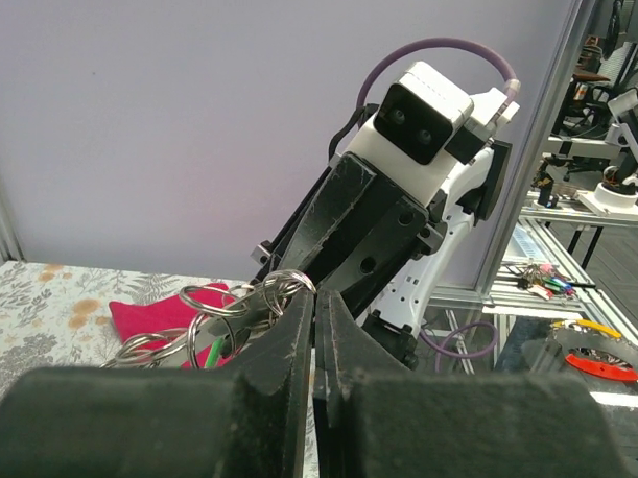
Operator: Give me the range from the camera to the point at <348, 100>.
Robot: 70.9 centimeters
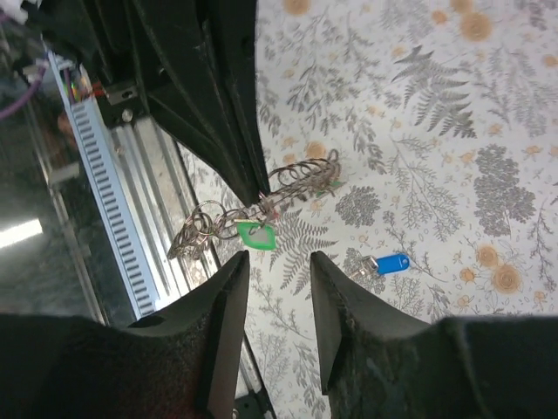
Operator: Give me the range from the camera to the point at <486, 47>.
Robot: 49.3 centimeters
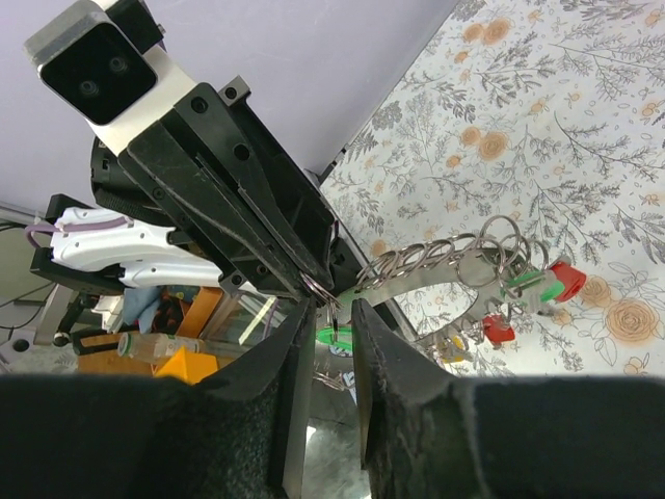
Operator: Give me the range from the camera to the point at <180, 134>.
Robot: 19.8 centimeters
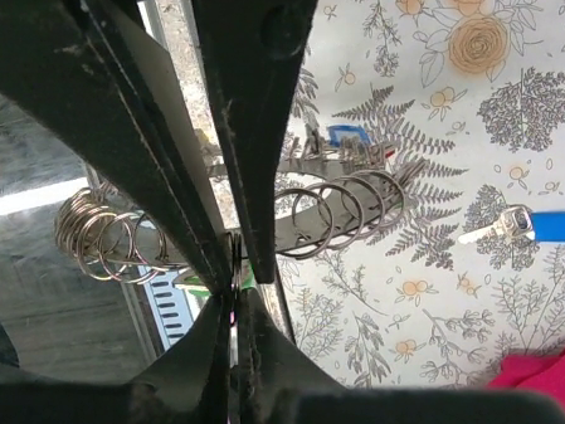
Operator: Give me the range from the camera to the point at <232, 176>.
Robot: 9.7 centimeters
